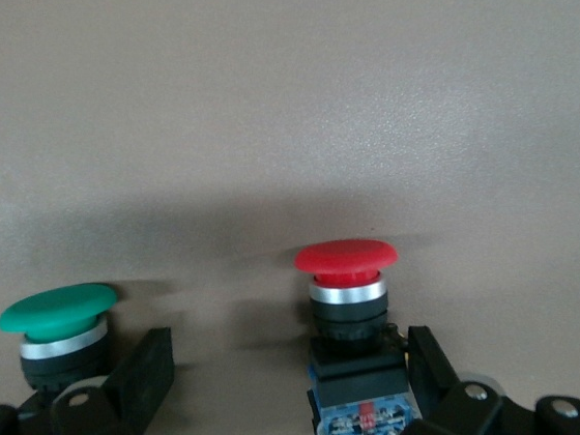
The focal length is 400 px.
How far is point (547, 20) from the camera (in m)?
0.17
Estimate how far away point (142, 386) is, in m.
0.12
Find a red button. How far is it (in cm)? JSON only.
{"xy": [346, 260], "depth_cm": 15.0}
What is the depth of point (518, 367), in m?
0.17
